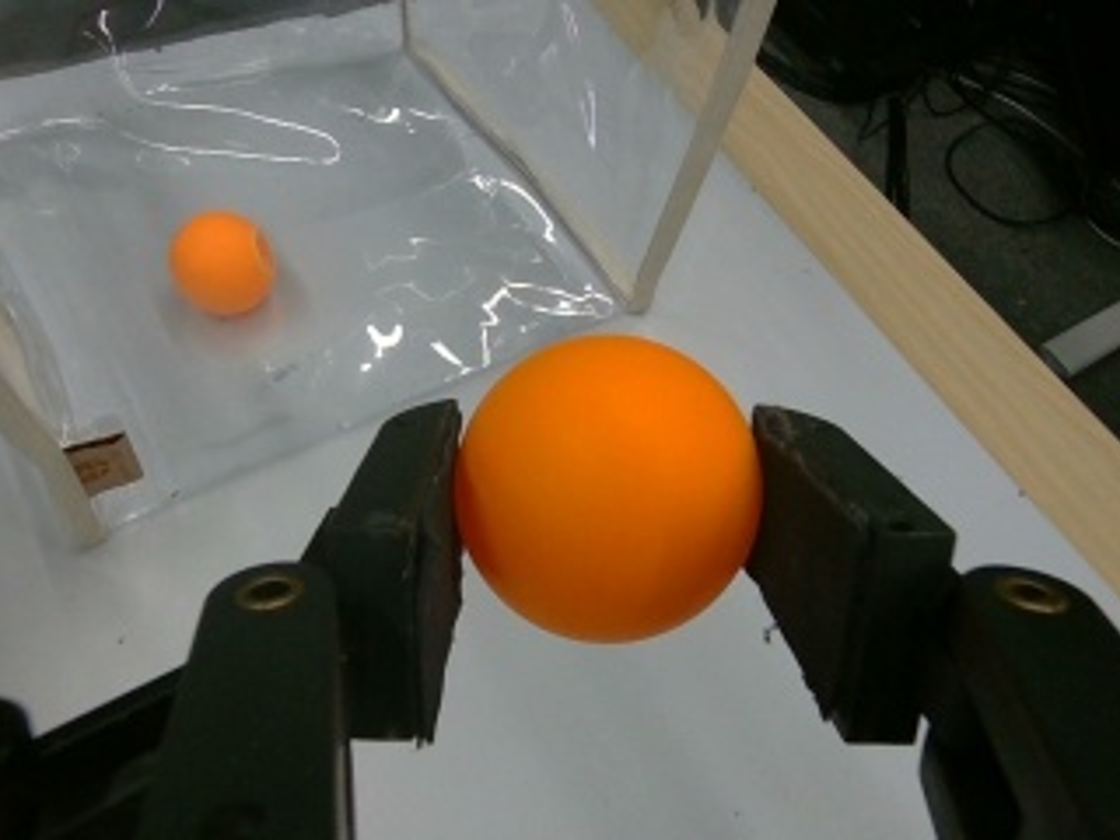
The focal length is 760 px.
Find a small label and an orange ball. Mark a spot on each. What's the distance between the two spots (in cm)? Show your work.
Small label: at (106, 463), depth: about 23.7 cm
Orange ball: at (607, 467), depth: about 8.4 cm
Difference across the image: about 14.3 cm
Depth difference = 23.7 - 8.4 = 15.3 cm
Distance = sqrt(difference across the image^2 + depth difference^2) = sqrt(14.3^2 + 15.3^2) = 20.9 cm
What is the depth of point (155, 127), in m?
0.357
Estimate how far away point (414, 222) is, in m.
0.359
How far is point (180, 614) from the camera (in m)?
0.260
